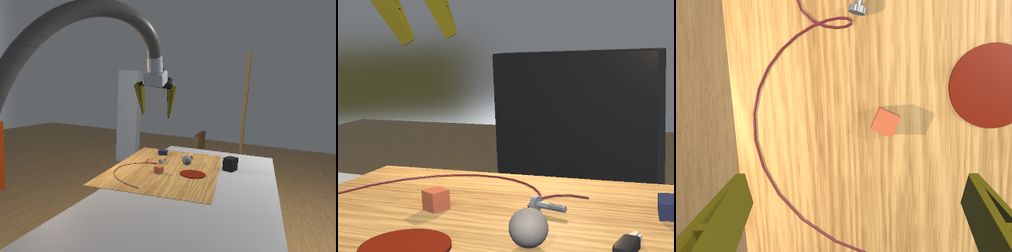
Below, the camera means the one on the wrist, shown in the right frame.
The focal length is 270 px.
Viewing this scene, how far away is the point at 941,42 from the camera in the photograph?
0.983 feet

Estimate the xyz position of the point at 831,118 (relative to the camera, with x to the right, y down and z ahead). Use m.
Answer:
(-0.014, -0.009, 0.326)

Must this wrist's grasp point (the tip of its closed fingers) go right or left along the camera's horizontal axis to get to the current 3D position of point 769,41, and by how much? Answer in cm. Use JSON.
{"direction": "left", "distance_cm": 9.1}

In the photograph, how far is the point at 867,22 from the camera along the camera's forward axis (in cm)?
30.6

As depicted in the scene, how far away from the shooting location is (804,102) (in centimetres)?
32.7

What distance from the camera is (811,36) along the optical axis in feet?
1.034

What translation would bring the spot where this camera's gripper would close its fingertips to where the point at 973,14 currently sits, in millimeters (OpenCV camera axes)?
(135, -148, 177)

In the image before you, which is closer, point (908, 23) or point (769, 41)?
point (908, 23)

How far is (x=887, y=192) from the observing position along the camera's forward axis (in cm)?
33.1

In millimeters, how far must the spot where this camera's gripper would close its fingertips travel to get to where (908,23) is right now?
242

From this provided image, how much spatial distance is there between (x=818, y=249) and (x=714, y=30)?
38.68 inches

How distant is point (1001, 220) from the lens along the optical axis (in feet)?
0.283

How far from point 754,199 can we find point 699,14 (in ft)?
3.173

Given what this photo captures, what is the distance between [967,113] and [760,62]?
0.245 m

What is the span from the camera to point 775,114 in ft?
1.092

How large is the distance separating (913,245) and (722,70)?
38.88 inches

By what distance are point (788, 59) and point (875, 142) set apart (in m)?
0.140

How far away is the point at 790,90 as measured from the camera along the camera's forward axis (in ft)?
1.072

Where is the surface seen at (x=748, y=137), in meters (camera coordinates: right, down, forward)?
(-0.116, 0.014, 0.341)

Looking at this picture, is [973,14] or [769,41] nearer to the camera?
[973,14]

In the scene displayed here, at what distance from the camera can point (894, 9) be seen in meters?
0.301

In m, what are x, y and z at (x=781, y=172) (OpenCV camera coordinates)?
(-0.077, 0.057, 0.342)

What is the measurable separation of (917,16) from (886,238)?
0.266 m
